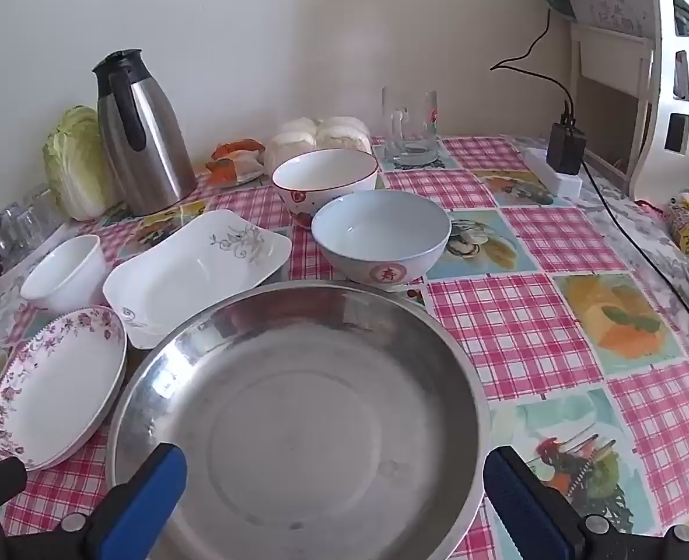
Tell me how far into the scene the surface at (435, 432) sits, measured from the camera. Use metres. The camera is separated from the surface at (435, 432) by 0.199m.
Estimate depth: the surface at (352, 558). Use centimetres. The surface at (352, 558) lies at roughly 14.7cm from the camera.
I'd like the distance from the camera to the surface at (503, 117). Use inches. From the lens, the surface at (503, 117) is about 25.7in away.
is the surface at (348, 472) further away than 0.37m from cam No.
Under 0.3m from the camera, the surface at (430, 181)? No.
